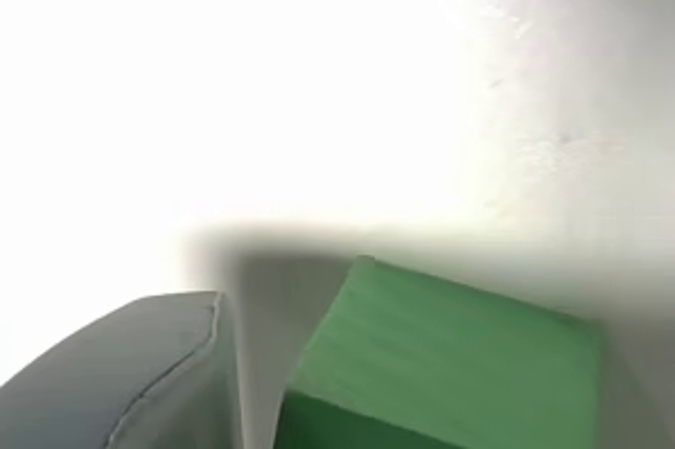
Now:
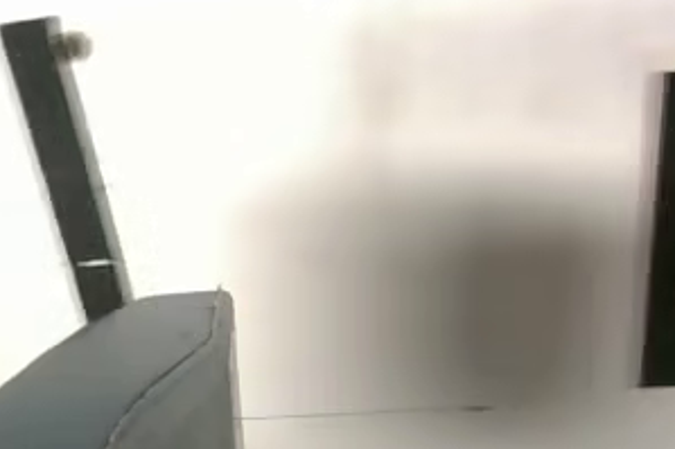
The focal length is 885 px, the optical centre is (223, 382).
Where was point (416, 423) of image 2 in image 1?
out of view
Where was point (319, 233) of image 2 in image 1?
out of view
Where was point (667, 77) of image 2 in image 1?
out of view
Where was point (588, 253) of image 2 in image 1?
out of view
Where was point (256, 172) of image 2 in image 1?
out of view
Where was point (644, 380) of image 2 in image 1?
out of view
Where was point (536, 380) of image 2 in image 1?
out of view
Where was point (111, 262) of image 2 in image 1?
out of view
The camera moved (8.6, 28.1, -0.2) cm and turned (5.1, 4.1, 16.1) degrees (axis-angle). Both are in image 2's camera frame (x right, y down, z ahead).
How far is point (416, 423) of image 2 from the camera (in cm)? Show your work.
In image 1: out of view, so can't triangulate
Depth ≈ 32.3 cm
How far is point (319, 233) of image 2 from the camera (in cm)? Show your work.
In image 1: out of view, so can't triangulate
Depth ≈ 28.8 cm
